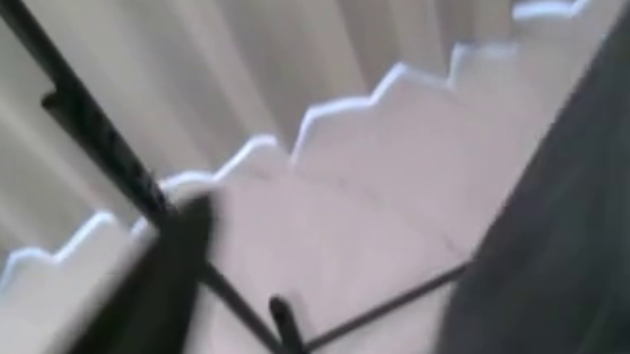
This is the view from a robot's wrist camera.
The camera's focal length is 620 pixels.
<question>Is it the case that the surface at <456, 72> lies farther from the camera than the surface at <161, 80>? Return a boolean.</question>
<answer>true</answer>
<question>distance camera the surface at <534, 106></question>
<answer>1.35 meters</answer>
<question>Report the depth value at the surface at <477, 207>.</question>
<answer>1.23 meters</answer>
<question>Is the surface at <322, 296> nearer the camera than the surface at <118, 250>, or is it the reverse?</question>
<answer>the surface at <322, 296></answer>
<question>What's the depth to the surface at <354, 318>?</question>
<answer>1.14 meters</answer>
